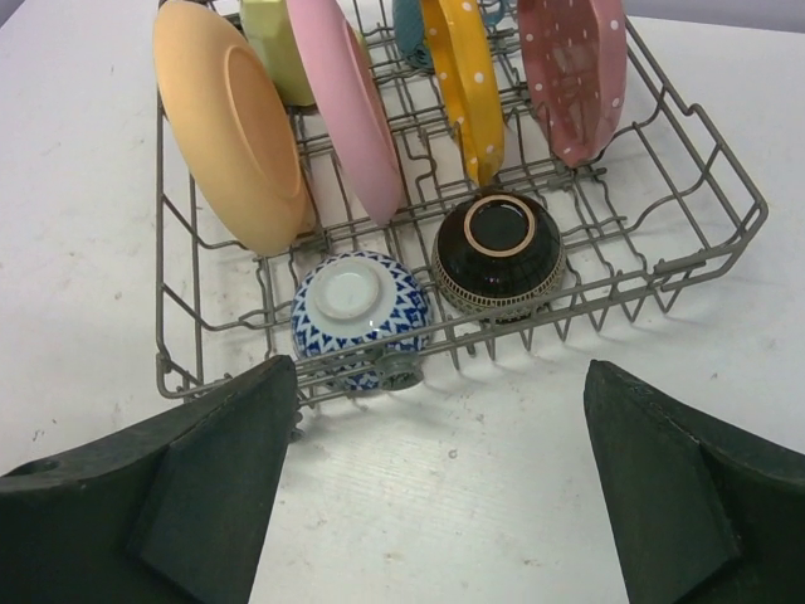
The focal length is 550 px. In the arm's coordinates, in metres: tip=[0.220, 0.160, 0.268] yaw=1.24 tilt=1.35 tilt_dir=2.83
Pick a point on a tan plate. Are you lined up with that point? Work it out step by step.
Tan plate: pixel (222, 103)
Going straight down, the gripper lands at: (478, 502)
Offset right in the picture ≈ -0.158 m
Offset up in the picture ≈ 0.229 m
Picture right, in the arm's axes = (cos(yaw), sin(yaw)) = (cos(1.24), sin(1.24)) = (0.325, 0.946)
Picture up, in the arm's axes = (-sin(yaw), cos(yaw)) = (-0.946, 0.325)
Move = offset right · picture right + offset up · picture up = -0.158 · (0.325, 0.946) + 0.229 · (-0.946, 0.325) = (-0.268, -0.075) m
Goal = tip + move = (0.220, 0.160) + (-0.268, -0.075) = (-0.048, 0.085) m
Length of the move = √((-0.268)² + (-0.075)²) = 0.278 m
Lined up (within 0.02 m)? 0.278 ≥ 0.02, so no
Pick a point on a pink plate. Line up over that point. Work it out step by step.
Pink plate: pixel (574, 50)
Going straight down, the gripper lands at: (478, 502)
Offset right in the picture ≈ 0.090 m
Offset up in the picture ≈ 0.338 m
Picture right, in the arm's axes = (cos(yaw), sin(yaw)) = (cos(1.24), sin(1.24)) = (0.325, 0.946)
Picture up, in the arm's axes = (-sin(yaw), cos(yaw)) = (-0.946, 0.325)
Move = offset right · picture right + offset up · picture up = 0.090 · (0.325, 0.946) + 0.338 · (-0.946, 0.325) = (-0.290, 0.195) m
Goal = tip + move = (0.220, 0.160) + (-0.290, 0.195) = (-0.070, 0.355) m
Length of the move = √((-0.290)² + 0.195²) = 0.349 m
Lined up to begin with (within 0.02 m)? 0.349 ≥ 0.02, so no
